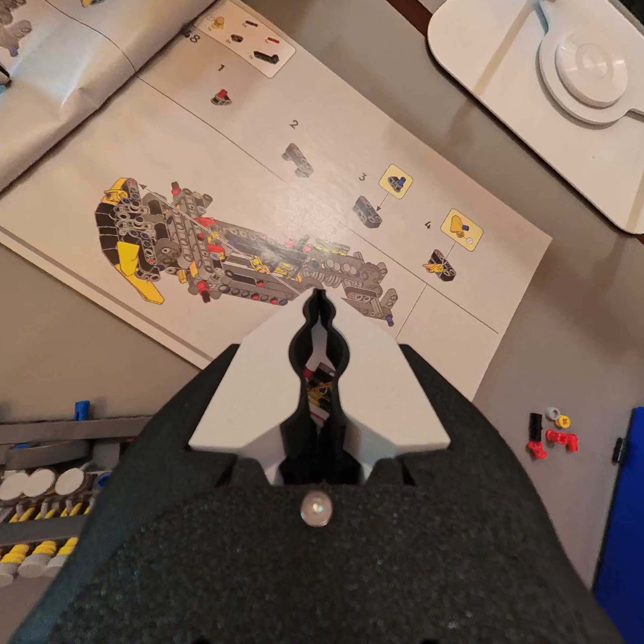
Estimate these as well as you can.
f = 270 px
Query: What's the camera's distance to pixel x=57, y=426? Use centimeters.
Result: Seen from the camera, pixel x=57, y=426 lies at a depth of 11.7 cm.
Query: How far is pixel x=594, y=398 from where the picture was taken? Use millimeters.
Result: Pixel x=594, y=398 sits 181 mm from the camera.
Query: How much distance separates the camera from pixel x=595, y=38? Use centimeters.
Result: The estimated depth of pixel x=595, y=38 from the camera is 20.6 cm.
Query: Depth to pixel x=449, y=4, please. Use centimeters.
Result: From the viewpoint of this photo, pixel x=449, y=4 is 19.4 cm away.
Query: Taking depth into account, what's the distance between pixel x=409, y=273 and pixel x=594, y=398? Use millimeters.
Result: The Euclidean distance from pixel x=409, y=273 to pixel x=594, y=398 measures 153 mm.
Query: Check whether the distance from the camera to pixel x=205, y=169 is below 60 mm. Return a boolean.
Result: False
